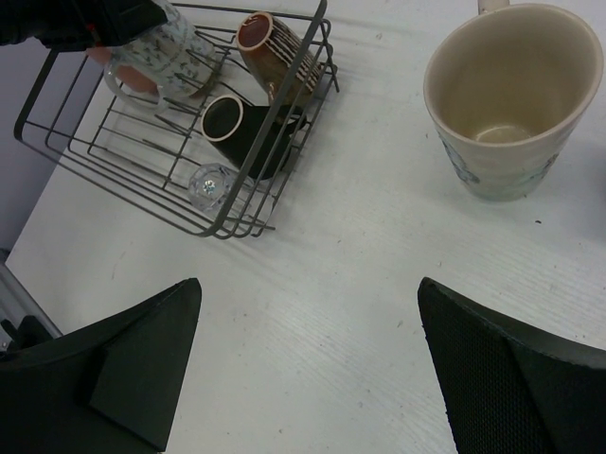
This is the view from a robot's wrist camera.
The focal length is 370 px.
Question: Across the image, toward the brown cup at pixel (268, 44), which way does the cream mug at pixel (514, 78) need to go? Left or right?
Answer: left

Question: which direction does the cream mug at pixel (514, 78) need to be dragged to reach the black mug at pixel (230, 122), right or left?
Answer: left

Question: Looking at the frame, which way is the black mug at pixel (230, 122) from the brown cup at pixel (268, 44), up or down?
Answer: down

